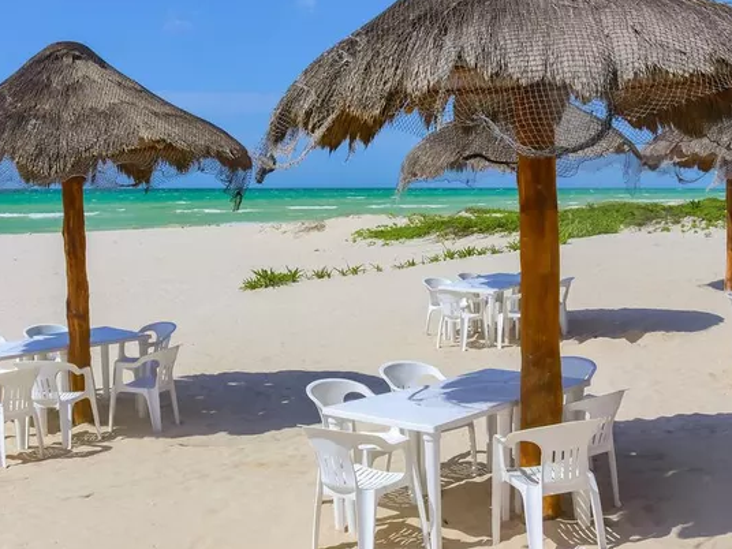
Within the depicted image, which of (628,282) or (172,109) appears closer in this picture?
(172,109)

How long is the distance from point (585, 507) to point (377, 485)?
1.16m

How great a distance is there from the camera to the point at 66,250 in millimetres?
8075

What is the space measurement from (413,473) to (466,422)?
412 millimetres

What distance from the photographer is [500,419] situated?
525 centimetres

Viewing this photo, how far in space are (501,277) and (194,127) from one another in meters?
4.69

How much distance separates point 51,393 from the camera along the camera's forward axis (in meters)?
7.23

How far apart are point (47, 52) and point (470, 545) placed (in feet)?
17.8

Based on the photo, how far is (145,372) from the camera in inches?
318

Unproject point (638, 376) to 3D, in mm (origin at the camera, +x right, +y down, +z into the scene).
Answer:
(2513, 938, 8746)

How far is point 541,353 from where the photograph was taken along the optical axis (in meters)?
5.13

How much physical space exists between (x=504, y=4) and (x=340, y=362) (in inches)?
243

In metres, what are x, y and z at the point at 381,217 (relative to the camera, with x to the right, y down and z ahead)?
(0.50, -1.81, 30.46)

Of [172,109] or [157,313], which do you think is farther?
[157,313]

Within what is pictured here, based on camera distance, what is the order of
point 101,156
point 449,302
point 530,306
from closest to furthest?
point 530,306 → point 101,156 → point 449,302

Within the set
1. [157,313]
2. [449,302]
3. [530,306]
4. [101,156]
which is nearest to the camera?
[530,306]

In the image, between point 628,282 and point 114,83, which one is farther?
point 628,282

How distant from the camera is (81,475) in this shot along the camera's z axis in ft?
21.6

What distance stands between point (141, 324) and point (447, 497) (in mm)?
8447

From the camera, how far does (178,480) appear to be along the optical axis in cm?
639

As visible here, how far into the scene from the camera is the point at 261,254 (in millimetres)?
22910

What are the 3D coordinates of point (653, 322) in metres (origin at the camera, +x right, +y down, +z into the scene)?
(3.36, 0.57, 11.05)

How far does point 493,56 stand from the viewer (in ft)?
14.2
